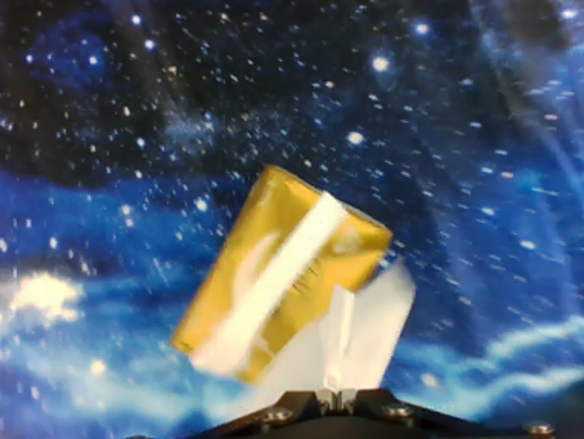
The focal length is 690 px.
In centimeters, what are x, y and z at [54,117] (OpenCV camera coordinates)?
(-17.3, -7.4, 52.2)

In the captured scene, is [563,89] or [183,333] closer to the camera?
[183,333]

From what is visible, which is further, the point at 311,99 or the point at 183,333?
the point at 311,99

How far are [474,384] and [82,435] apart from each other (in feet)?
1.005

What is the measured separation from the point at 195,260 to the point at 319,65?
17.4 centimetres

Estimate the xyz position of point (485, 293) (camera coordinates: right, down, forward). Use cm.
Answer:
(15.2, 5.9, 53.7)

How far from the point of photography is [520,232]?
0.534 meters

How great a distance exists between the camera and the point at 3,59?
51.8 cm

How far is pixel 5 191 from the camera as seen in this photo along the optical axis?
1.727 feet

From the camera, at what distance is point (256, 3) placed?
1.694ft

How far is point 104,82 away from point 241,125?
4.05 inches

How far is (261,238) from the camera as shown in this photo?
462 mm

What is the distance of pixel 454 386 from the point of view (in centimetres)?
54.3

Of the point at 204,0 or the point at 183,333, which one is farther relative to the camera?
the point at 204,0

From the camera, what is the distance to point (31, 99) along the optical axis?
521 millimetres

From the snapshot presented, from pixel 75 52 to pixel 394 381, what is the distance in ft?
1.130

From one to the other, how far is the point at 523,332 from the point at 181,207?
0.935 feet

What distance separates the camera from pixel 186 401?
0.540 metres

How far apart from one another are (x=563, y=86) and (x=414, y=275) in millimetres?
186

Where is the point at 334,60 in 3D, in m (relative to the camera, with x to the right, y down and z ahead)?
(0.032, -0.119, 0.521)

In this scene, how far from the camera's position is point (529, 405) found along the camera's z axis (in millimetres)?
545
